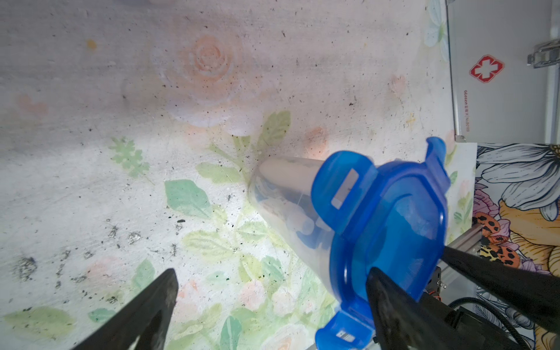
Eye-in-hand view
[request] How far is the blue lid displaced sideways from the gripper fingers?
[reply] Right: 2.1 inches
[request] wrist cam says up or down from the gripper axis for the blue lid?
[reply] Up
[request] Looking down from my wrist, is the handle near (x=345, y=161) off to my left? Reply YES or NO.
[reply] NO
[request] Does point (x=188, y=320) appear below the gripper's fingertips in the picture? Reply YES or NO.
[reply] YES
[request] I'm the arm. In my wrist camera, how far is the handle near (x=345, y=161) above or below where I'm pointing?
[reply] Up: 2.0 inches
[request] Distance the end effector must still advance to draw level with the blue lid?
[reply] 0.6 inches
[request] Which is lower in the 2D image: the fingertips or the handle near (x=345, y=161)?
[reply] The fingertips
